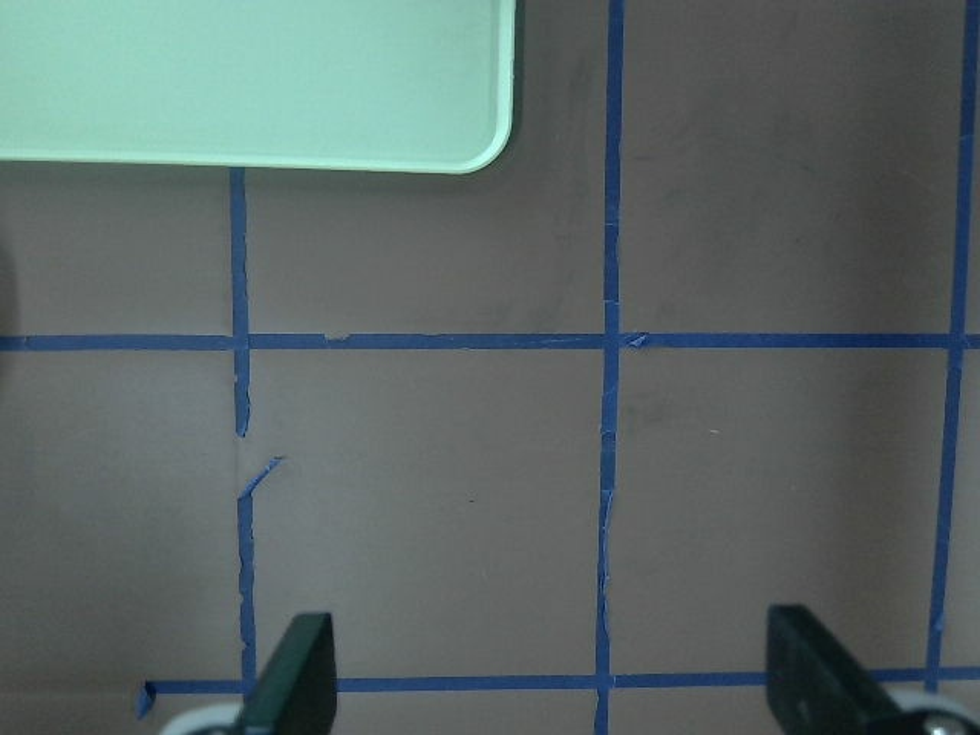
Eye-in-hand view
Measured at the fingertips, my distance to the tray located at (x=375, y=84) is 38.6 cm.
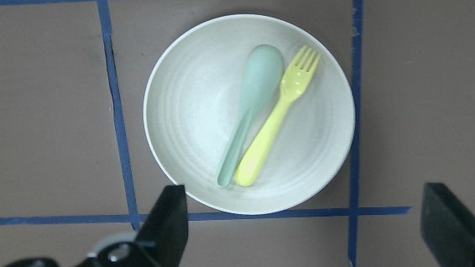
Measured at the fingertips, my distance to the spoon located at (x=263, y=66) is 21.9 cm.
